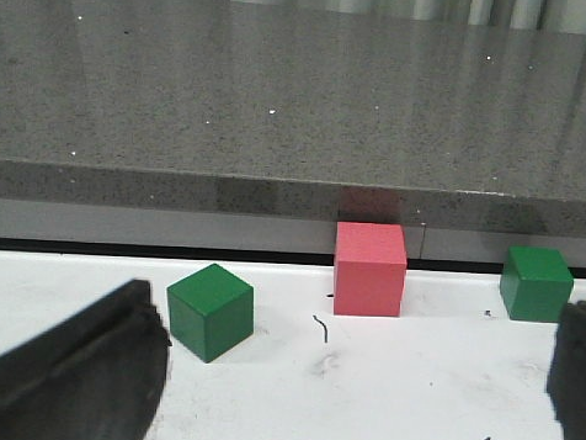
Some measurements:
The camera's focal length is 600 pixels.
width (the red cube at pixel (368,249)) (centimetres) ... 6
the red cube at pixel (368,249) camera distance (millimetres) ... 521
